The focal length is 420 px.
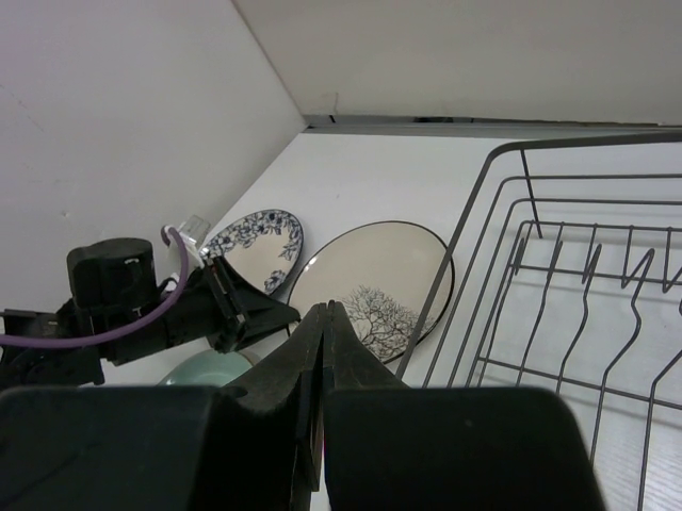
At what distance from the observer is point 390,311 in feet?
1.555

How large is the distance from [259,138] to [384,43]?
0.325m

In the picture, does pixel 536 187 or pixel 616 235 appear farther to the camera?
pixel 536 187

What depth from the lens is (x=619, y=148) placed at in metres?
0.491

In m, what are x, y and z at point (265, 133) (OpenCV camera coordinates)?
(-0.158, -0.255, 0.859)

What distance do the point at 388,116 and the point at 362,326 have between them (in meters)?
0.447

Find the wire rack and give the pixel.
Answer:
(575,299)

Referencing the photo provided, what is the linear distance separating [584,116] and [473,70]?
0.161 metres

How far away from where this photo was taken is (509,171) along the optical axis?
0.544 m

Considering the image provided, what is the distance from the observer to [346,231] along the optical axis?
0.581 meters

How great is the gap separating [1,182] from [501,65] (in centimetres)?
70.5

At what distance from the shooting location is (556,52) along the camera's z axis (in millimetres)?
510

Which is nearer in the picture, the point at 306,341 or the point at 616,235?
the point at 306,341

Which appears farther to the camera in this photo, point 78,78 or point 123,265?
point 78,78

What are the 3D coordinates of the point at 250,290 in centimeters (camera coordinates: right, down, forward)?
(-10.5, 3.6, 48.2)

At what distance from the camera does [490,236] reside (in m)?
0.487

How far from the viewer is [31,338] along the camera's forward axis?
327 millimetres

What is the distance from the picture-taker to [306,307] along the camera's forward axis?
1.753 feet
